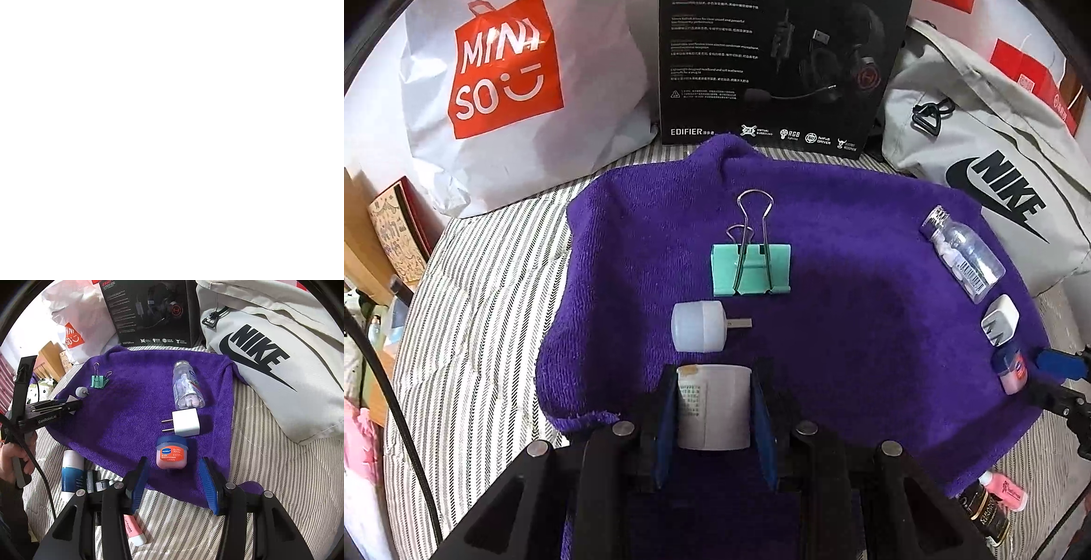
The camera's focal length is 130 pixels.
Query: Checking: how far is point <276, 420> from my camera right now?
Result: Point <276, 420> lies at roughly 156 mm from the camera.
Query: Is the blue lid @ <172, 440> further back in the scene than point <261, 411>?
Result: No.
Query: Which of point <200, 412> or the pink tube @ <134, 532> is the shorter distance from the camera?
Result: Looking at point <200, 412> and the pink tube @ <134, 532>, what sits nearer the lens is the pink tube @ <134, 532>.
Query: Is it the white charger plug @ <186, 423> or point <82, 362> that's farther from the camera?
Result: Of the white charger plug @ <186, 423> and point <82, 362>, the one sitting further away is point <82, 362>.
Query: In terms of distance from the camera, by what margin does point <119, 362> exceed point <217, 451>?
Result: The distance from the camera to point <119, 362> exceeds that to point <217, 451> by 123 mm.
